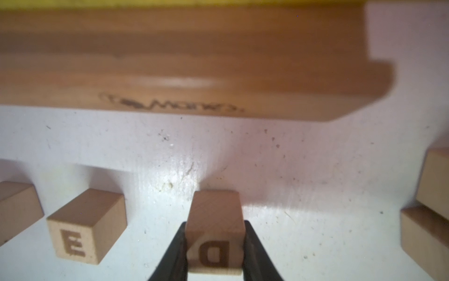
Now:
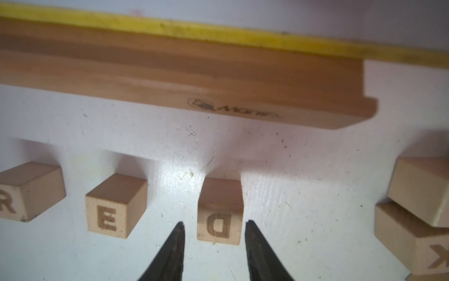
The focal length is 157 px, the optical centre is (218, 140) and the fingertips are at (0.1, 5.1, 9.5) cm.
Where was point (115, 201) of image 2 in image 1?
[78, 224]
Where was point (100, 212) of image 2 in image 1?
[65, 236]
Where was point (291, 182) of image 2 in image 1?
[289, 187]
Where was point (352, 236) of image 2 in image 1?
[372, 249]
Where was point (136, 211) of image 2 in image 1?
[109, 231]
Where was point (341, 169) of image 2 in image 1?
[351, 169]
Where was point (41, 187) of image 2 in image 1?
[10, 209]
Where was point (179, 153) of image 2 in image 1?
[153, 161]
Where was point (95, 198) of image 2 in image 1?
[57, 221]
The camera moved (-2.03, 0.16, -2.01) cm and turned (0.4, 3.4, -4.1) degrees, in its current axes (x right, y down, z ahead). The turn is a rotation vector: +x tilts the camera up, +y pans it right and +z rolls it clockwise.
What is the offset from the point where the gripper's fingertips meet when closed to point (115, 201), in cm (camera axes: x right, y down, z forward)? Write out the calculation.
In image 1: (78, 224)
Lens distortion: small
With the camera's turn undone = (78, 224) rotated by (-0.4, -3.4, 4.1) degrees = (54, 219)
Shift in x = 54 − 115 = -61 px
Pixels from centre = 54 − 218 = -164 px
Depth = (focal length × move right − pixels from centre × move ahead) ÷ shift = (157 × (-2.03) − (-164) × (-2.01)) ÷ (-61) = (-318.71 − 329.64) ÷ (-61) = -648.35 ÷ (-61) = 10.6 cm
Right of the camera ≈ -6.9 cm
Down from the camera ≈ 3.8 cm
Offset = (right, down, depth) − fingertips = (-6.9, 3.8, 10.6) − (0.1, 5.1, 9.5) = (-7.0, -1.3, 1.1) cm
Would closing now pinch that exact spot? no
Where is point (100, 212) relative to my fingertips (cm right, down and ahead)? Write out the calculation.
In image 1: (65, 236)
Lens distortion: small
With the camera's turn undone = (65, 236) rotated by (-0.4, -3.4, 4.1) degrees = (38, 231)
Shift in x = 38 − 100 = -62 px
Pixels from centre = 38 − 218 = -180 px
Depth = (focal length × move right − pixels from centre × move ahead) ÷ shift = (157 × (-2.03) − (-180) × (-2.01)) ÷ (-62) = (-318.71 − 361.8) ÷ (-62) = -680.51 ÷ (-62) = 11.0 cm
Right of the camera ≈ -8.2 cm
Down from the camera ≈ 4.7 cm
Offset = (right, down, depth) − fingertips = (-8.2, 4.7, 11.0) − (0.1, 5.1, 9.5) = (-8.3, -0.4, 1.5) cm
Would closing now pinch that exact spot? no
